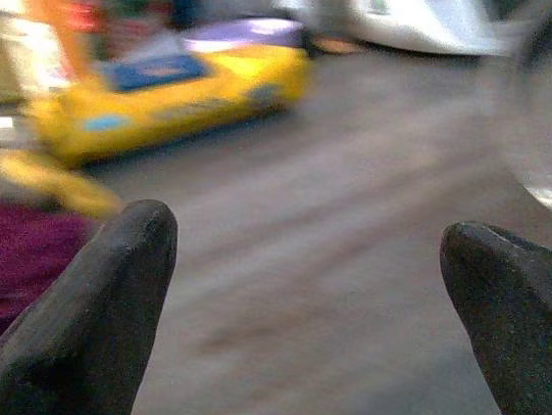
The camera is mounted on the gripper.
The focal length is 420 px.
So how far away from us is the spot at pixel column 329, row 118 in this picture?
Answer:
approx. 16.0 in
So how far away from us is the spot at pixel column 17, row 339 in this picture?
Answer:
approx. 2.3 in
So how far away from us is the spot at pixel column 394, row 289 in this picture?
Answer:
approx. 8.2 in
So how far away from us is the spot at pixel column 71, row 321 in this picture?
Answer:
approx. 2.3 in
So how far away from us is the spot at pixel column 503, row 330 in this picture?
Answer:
approx. 3.0 in
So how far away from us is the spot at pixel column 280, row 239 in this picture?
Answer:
approx. 10.0 in
